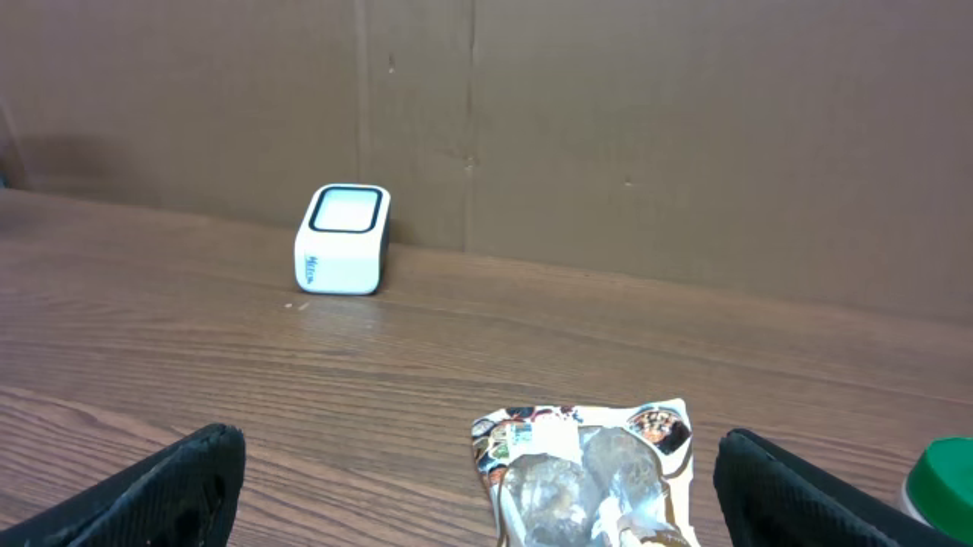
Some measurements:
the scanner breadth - 3.8 in
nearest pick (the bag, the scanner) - the bag
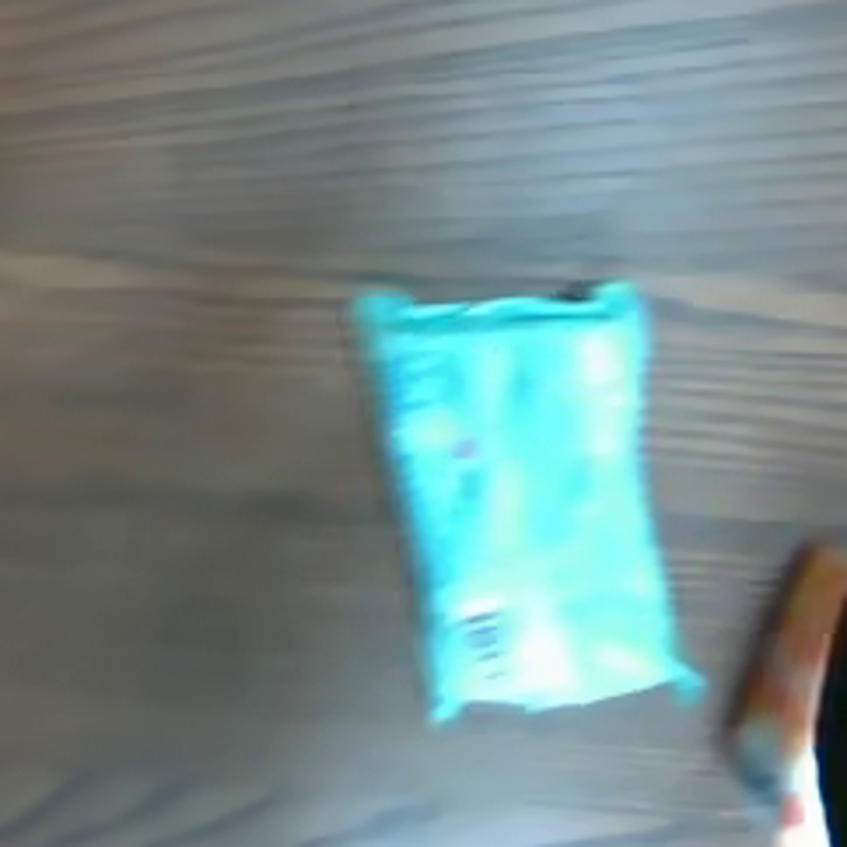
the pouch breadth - 2.7 in
